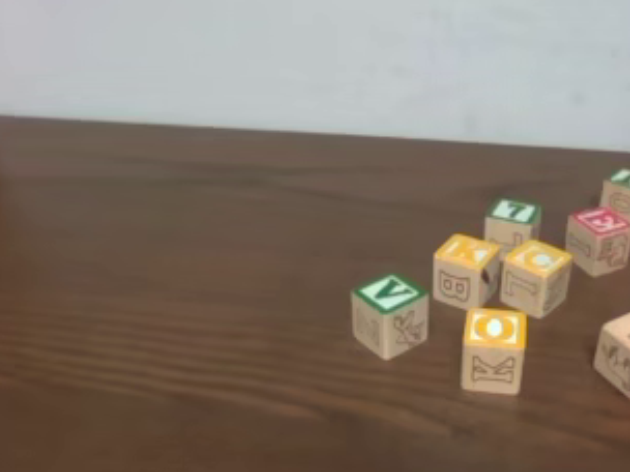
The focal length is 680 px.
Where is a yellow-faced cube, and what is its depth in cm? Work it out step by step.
Location: (492, 328)
Endpoints: (490, 392), (497, 312)
Size in the image = sqrt((497 - 490)^2 + (392 - 312)^2) = 80 px
Physical size: about 4.0 cm
Distance from the camera = focal length * physical size / size in the image = 680 * 4.0 / 80 = 34.0 cm
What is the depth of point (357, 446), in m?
0.307
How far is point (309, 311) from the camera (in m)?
0.391
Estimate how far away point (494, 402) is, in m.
0.330
